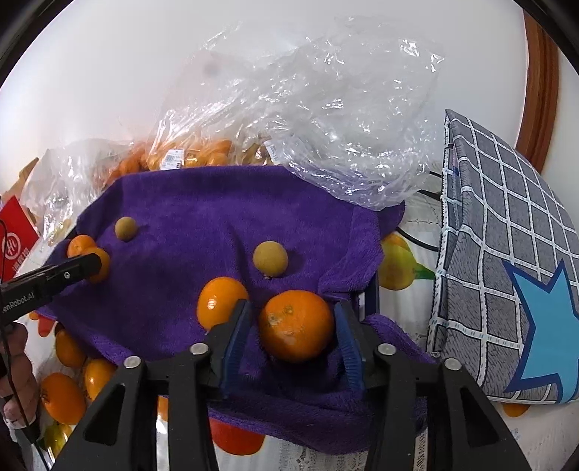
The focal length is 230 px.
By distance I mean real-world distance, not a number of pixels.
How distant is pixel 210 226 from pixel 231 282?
0.325 ft

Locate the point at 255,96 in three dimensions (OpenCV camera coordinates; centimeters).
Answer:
(-4.8, -20.1, 28.6)

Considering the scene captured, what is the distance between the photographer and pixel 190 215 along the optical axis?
9.09 inches

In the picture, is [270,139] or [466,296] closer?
[466,296]

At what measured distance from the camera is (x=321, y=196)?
201 millimetres

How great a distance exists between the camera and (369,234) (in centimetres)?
15.0

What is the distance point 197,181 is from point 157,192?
0.06m

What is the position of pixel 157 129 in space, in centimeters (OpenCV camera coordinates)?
(-23.2, -19.0, 32.7)

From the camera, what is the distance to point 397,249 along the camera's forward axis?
0.19m

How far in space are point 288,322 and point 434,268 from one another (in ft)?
0.46

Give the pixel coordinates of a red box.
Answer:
[12,243]

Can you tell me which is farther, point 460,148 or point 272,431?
point 460,148

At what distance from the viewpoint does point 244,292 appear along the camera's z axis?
130mm

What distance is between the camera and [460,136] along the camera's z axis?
0.19 m

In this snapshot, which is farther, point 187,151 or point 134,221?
point 187,151

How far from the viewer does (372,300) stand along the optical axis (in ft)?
0.39

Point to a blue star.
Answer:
(512,269)

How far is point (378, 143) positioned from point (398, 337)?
0.18 metres

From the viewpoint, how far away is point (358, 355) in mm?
71
